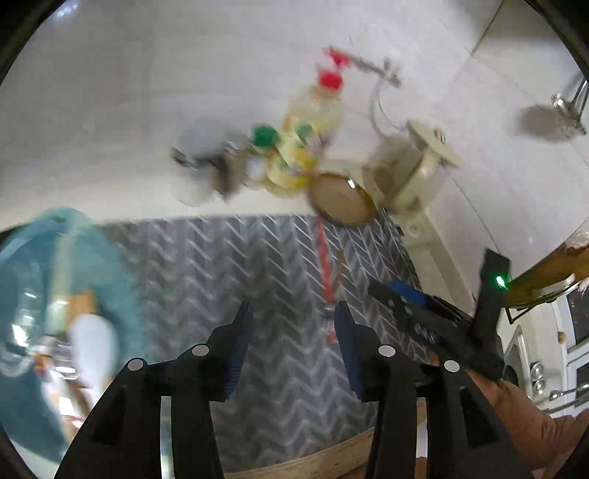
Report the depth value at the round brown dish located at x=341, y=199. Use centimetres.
About 45.2cm from the camera.
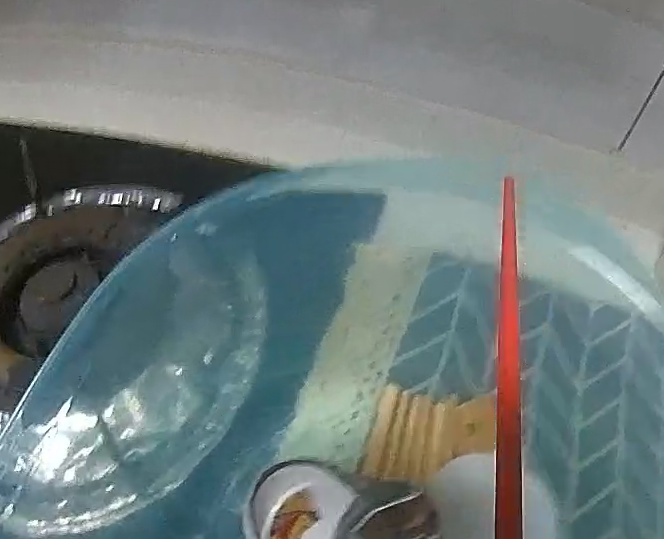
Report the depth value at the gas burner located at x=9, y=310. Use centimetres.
About 30.8cm from the camera.
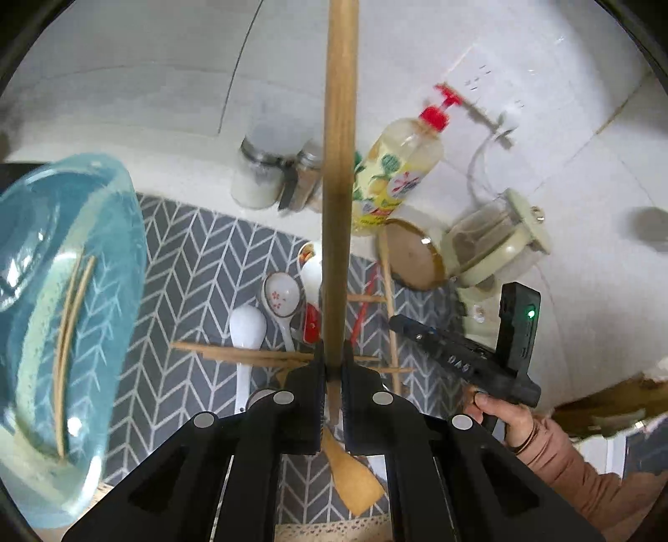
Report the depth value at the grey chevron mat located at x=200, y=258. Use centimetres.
About 28.2cm from the camera.
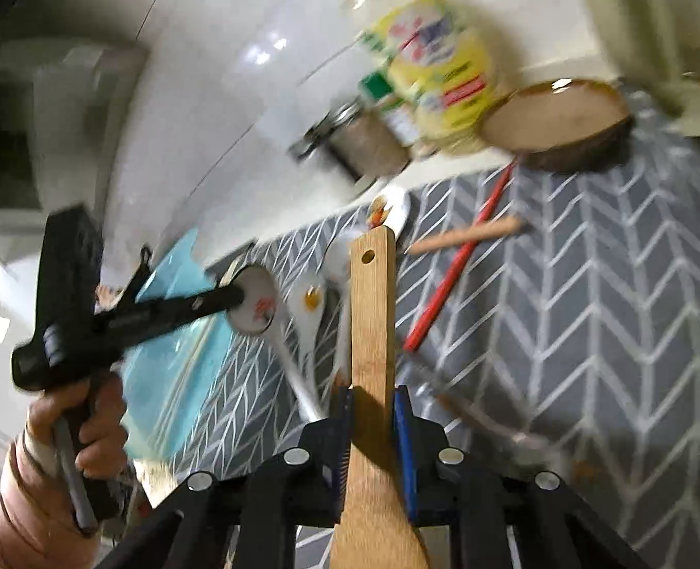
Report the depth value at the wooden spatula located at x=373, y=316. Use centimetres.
About 12.8cm from the camera.
